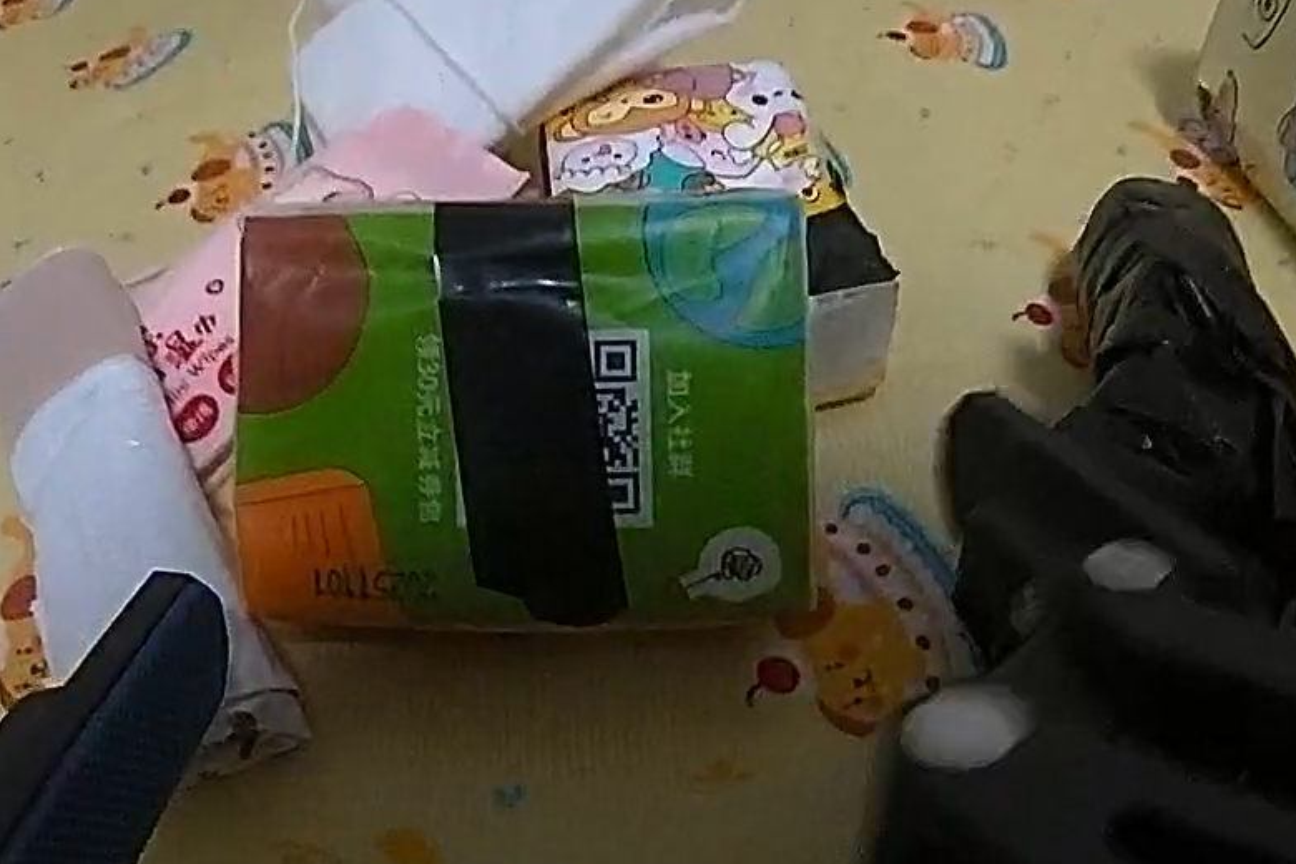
Suppose the camera faces due south. Is the beige-and-white roll located at (97, 451) on the west or east side of the green tissue pack located at (529, 417)? -> east
If the gripper were directly over the cartoon tissue pack located at (695, 135) but should be over the pink wipes pack located at (196, 334), which way should it shift to correct the error, right or left? -> left
A gripper sweeps horizontally across the image from the left edge to the right edge. Which does it pass first, the green tissue pack located at (529, 417) or the pink wipes pack located at (196, 334)? -> the pink wipes pack
To grab the cartoon tissue pack located at (695, 135) from the side while staying clear of the beige-and-white roll located at (97, 451), approach from its right or left side, camera's view? -> right
Imagine walking toward the camera from a point far beyond both objects along its line of sight. Which would you reach second, the green tissue pack located at (529, 417) or the cartoon tissue pack located at (695, 135)? -> the green tissue pack
